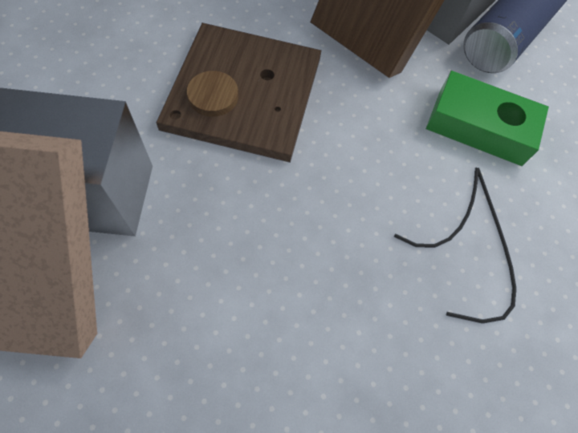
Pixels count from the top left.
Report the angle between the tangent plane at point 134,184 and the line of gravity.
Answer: 0°
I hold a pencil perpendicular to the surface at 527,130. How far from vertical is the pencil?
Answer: 0°
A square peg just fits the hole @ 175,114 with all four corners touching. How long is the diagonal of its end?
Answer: 1.0cm
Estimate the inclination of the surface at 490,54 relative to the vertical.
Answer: 0°
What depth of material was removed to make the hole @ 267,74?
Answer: 1.1cm
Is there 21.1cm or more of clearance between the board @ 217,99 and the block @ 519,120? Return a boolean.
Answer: false
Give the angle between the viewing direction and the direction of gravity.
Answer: 25°
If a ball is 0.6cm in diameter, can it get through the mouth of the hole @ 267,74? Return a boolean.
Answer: true
